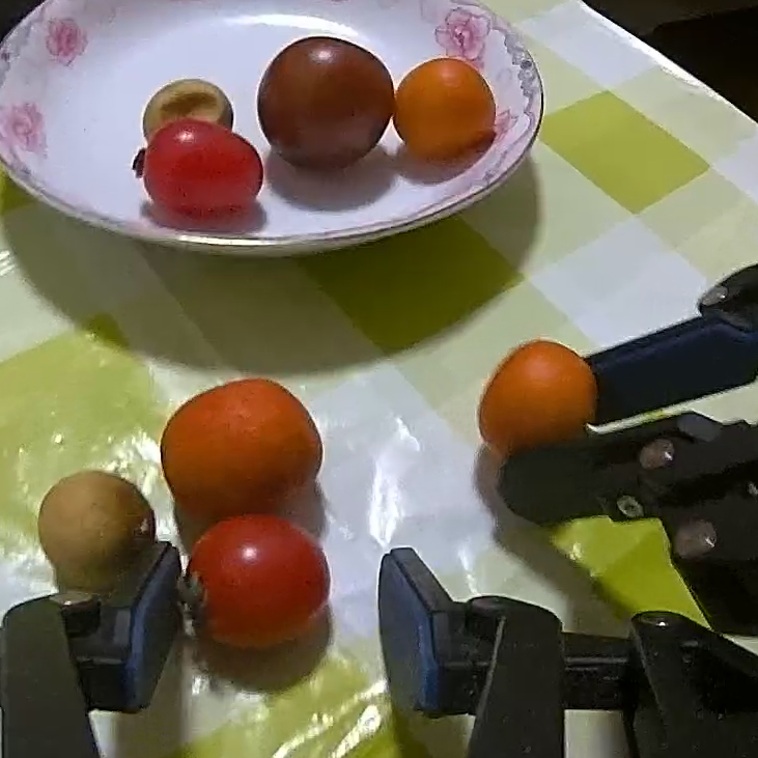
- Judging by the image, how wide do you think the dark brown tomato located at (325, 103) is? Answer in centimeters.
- 4.1cm
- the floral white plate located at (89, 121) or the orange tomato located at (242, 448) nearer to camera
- the orange tomato
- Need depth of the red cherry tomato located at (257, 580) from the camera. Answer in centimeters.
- 13.8cm
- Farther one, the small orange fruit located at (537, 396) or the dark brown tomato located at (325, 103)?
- the dark brown tomato
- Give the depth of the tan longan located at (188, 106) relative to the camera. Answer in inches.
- 8.9in
